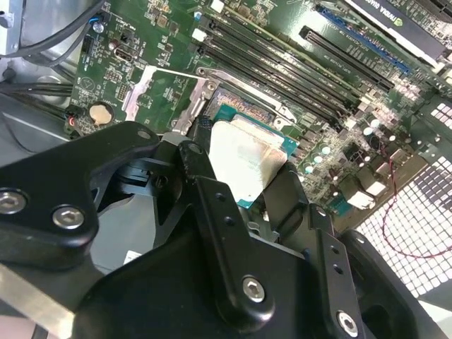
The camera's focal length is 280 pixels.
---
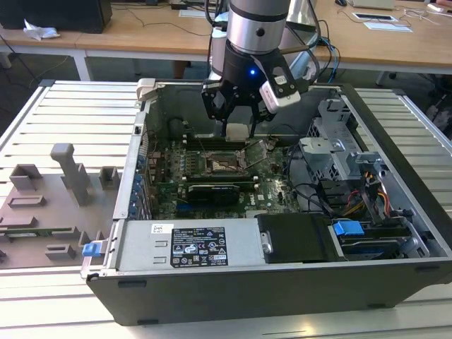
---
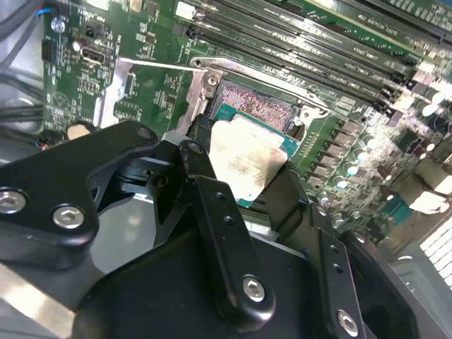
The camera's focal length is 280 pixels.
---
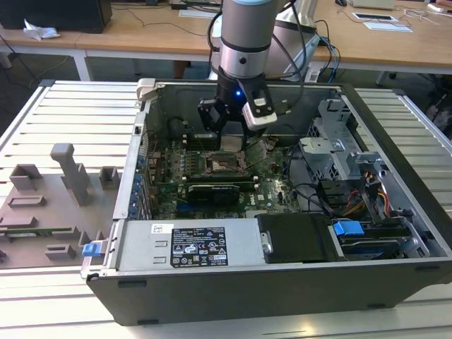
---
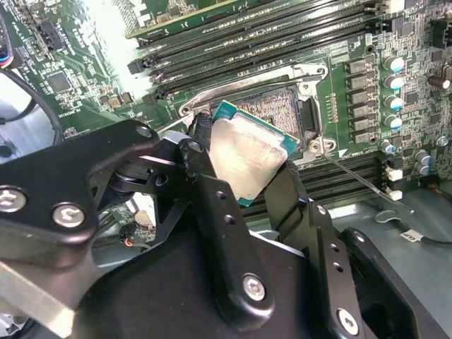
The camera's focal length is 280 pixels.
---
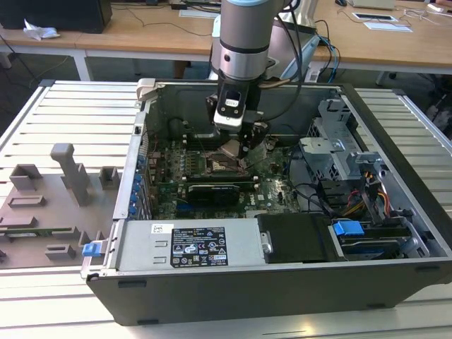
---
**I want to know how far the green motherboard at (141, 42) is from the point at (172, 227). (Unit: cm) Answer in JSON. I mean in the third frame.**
{"estimate_cm": 13.4}

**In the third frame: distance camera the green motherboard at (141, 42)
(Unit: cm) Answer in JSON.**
{"estimate_cm": 17.7}

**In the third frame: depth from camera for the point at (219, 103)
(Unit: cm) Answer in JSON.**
{"estimate_cm": 19.3}

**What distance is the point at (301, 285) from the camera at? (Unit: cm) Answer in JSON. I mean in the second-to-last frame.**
{"estimate_cm": 7.9}

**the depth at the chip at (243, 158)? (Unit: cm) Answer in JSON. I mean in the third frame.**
{"estimate_cm": 14.6}

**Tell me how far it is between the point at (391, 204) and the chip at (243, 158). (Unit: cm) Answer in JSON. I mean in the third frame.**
{"estimate_cm": 17.5}

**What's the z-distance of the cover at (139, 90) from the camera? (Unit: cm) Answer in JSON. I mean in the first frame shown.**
{"estimate_cm": 20.2}

